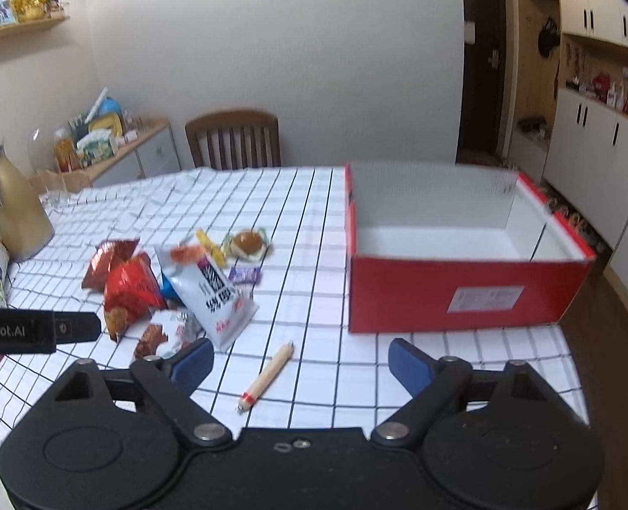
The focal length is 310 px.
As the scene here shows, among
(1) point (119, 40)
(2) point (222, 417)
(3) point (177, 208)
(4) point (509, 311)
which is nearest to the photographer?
(2) point (222, 417)

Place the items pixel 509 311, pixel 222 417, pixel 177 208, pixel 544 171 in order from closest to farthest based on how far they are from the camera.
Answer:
1. pixel 222 417
2. pixel 509 311
3. pixel 177 208
4. pixel 544 171

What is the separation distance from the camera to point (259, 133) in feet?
3.793

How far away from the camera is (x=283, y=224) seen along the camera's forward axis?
1.591ft

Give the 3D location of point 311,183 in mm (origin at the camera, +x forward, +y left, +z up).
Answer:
(596, 4, 139)

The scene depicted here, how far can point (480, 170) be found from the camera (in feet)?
1.286

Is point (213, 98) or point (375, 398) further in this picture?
point (213, 98)

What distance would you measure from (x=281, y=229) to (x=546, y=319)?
39.2 cm

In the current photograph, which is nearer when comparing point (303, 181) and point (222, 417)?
point (222, 417)

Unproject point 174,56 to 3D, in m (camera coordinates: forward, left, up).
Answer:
(0.996, 0.561, 0.832)

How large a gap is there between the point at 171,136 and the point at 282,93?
0.524m

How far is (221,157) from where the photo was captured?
126.8 centimetres

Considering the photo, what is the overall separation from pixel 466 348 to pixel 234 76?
1222 mm

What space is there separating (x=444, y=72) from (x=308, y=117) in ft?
1.944

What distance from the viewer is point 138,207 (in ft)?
1.890

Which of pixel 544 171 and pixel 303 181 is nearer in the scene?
pixel 303 181

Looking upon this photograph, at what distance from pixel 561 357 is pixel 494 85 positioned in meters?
2.918

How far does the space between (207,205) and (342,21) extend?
919 mm

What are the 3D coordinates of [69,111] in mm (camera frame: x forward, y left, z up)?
(873, 986, 608)

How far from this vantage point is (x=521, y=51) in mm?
1799

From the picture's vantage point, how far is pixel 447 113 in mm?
1116

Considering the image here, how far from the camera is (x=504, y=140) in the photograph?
2395 millimetres

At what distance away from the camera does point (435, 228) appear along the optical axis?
1.483ft
